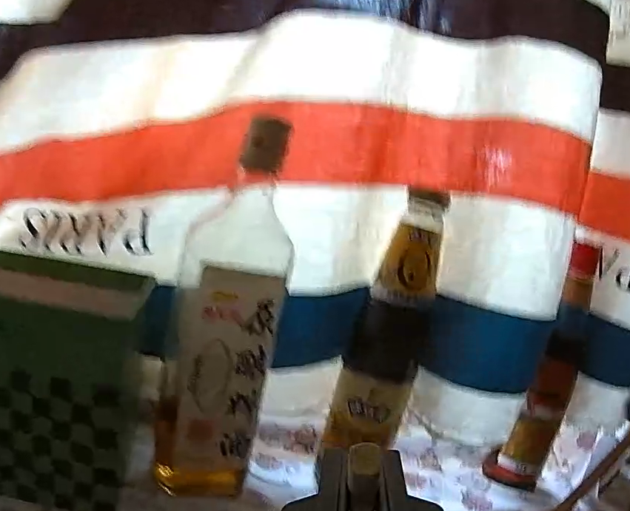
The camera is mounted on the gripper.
i need the depth for the point at column 428, row 333

About 340 millimetres.

What depth would a depth sensor at the camera report for the point at column 522, row 197?

Roughly 299 millimetres from the viewpoint.

For this image, determine the depth of the point at column 526, row 167.

Roughly 299 millimetres.

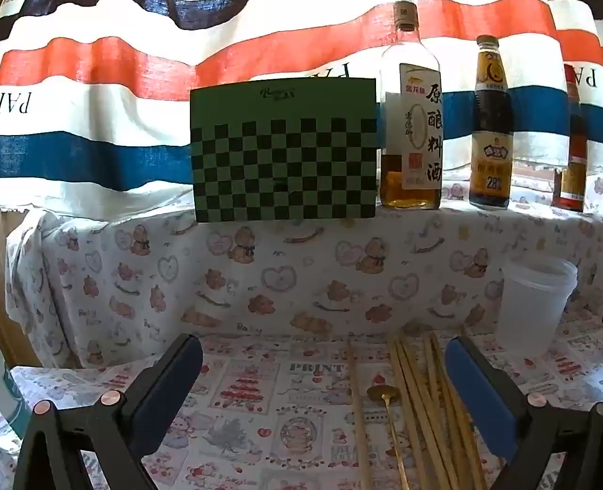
i need the depth for the point at column 176, row 221

About 299 millimetres.

What depth would a depth sensor at the camera report for the point at column 450, row 287?

Roughly 300 millimetres from the viewpoint.

For this image, determine the depth of the point at column 500, row 386.

Roughly 62 millimetres.

